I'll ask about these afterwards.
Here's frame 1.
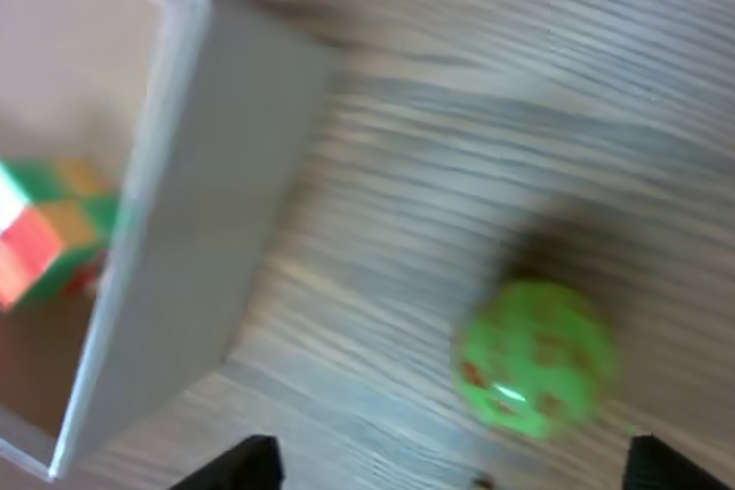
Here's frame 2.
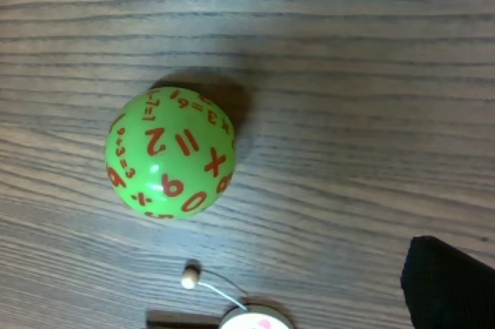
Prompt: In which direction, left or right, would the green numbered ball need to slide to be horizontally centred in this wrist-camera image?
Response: right

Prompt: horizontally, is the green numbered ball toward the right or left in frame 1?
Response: right

